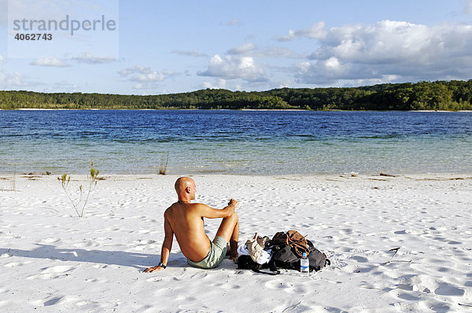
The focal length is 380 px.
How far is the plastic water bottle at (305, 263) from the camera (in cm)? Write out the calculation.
Edges: (304, 252), (304, 274)
Physical size ≈ 26.5 cm
Size in the image = 274 - 252 = 22 px
Distance = focal length · physical size / size in the image = 380 · 26.5 / 22 = 457.7 cm
